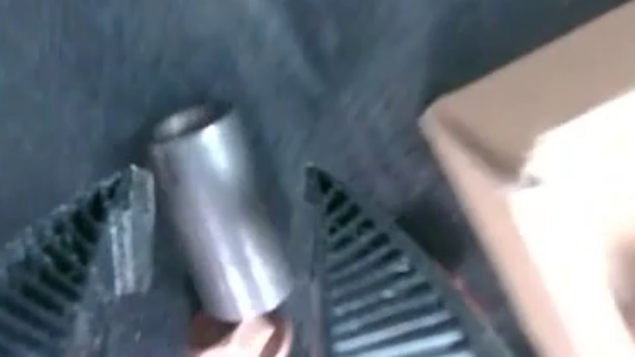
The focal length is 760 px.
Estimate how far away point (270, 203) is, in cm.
14.6
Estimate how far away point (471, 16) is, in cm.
14.1
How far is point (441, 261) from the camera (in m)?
0.153
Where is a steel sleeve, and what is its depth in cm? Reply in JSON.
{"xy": [220, 234], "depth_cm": 13.1}
